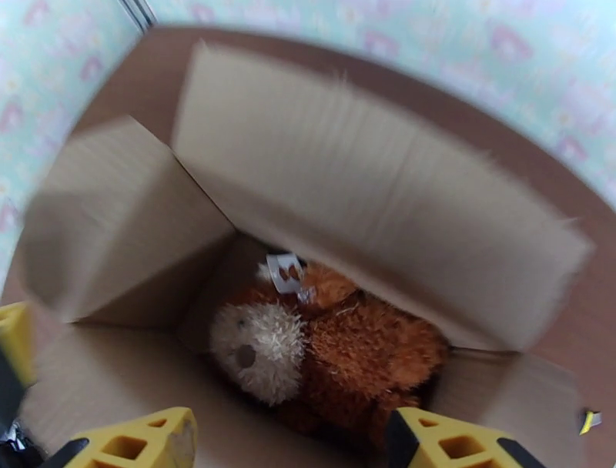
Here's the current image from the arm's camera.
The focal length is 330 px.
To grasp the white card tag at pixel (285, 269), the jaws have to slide left.
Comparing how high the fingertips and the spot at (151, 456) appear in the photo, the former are higher.
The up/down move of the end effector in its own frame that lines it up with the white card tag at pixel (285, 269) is 4 cm down.
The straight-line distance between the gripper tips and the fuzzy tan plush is 13 cm.
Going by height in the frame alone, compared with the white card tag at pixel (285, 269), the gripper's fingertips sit lower.
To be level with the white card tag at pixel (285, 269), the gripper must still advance 16 cm.
